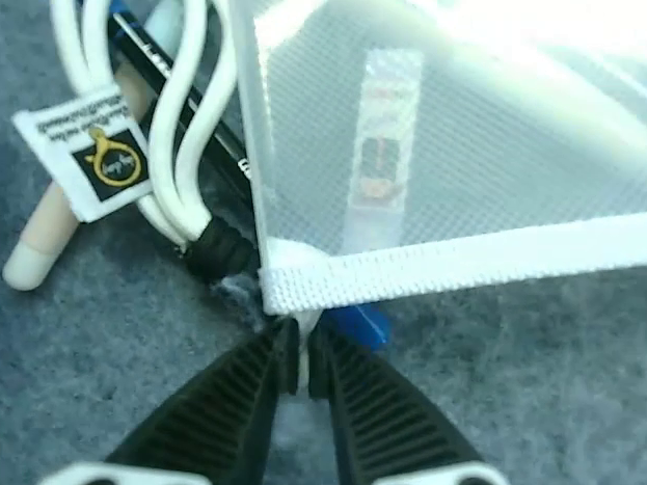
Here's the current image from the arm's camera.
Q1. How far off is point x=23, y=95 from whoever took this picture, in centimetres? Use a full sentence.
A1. Relative to the camera, point x=23, y=95 sits at a depth of 15.2 centimeters.

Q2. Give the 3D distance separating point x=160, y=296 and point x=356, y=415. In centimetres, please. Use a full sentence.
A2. Going straight from point x=160, y=296 to point x=356, y=415 covers 8.3 centimeters.

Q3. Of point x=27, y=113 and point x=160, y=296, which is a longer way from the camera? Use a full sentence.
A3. For point x=27, y=113 versus point x=160, y=296, the deeper object is point x=160, y=296.

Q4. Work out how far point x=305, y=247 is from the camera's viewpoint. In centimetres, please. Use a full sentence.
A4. The distance from the camera to point x=305, y=247 is 13.8 centimeters.

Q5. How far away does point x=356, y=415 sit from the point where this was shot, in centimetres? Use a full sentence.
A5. Point x=356, y=415 appears at a camera distance of 9.3 centimeters.

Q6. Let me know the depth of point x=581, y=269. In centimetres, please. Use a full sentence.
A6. Along the camera's viewing axis, point x=581, y=269 is 12.5 centimeters out.

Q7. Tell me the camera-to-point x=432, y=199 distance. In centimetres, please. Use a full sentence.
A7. The estimated depth of point x=432, y=199 from the camera is 13.8 centimeters.

